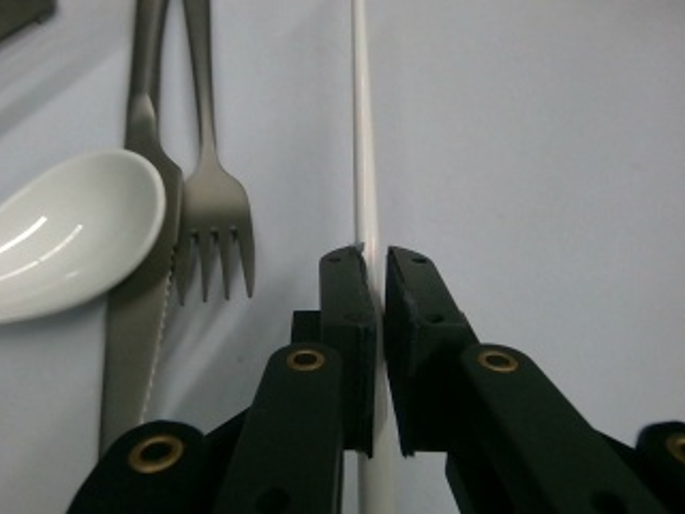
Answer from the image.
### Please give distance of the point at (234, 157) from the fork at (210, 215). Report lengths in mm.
About 27 mm apart.

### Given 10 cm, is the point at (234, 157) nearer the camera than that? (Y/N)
N

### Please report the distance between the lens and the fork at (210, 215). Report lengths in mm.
About 147 mm from the camera.

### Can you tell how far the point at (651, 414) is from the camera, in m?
About 0.144 m.

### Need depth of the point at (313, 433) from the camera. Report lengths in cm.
5.5 cm from the camera.

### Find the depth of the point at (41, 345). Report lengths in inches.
I'd say 4.8 in.

